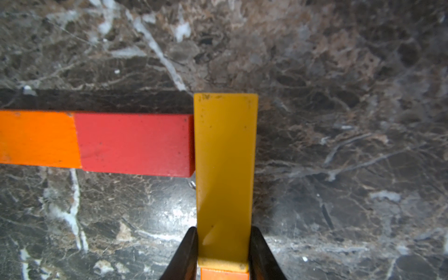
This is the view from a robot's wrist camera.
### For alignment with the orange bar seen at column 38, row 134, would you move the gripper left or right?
left

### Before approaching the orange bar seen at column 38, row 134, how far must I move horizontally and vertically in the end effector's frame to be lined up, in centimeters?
left: 10 cm / up: 5 cm

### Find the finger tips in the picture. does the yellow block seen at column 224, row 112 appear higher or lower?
higher

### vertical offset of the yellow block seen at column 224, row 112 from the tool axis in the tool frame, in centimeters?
up: 7 cm

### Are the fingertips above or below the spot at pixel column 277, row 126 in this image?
below

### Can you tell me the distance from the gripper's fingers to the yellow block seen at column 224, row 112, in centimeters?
7 cm

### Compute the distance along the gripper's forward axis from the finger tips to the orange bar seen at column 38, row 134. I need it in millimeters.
14 mm

